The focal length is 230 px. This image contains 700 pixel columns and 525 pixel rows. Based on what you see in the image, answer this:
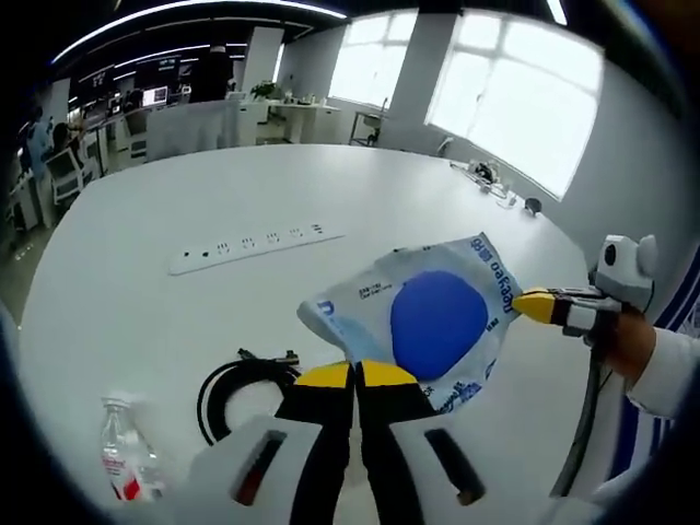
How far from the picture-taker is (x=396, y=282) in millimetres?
162

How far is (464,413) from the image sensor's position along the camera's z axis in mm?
202

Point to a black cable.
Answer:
(242, 384)

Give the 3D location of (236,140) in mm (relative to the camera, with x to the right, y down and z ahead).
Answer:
(-532, -531, 827)

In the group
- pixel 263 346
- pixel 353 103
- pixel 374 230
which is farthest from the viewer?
pixel 353 103

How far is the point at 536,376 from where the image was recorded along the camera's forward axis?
0.823 ft

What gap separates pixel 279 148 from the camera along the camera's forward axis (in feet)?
2.45

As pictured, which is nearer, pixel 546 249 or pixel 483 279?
pixel 483 279

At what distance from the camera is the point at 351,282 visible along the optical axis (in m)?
0.15

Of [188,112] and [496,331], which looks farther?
[188,112]

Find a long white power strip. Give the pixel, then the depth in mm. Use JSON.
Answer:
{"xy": [256, 245], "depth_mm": 337}

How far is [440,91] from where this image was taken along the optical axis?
2026 mm

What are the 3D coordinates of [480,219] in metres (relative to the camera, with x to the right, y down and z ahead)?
(0.410, -0.133, 0.674)

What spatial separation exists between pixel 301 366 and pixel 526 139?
2.44 metres

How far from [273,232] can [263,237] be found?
24 millimetres

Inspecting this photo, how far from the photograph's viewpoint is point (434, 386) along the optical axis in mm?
133

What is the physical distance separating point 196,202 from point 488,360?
0.54 m

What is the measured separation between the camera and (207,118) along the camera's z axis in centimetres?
68.7

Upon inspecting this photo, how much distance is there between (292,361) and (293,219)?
27.5 cm

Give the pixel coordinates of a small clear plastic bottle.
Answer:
[126,462]
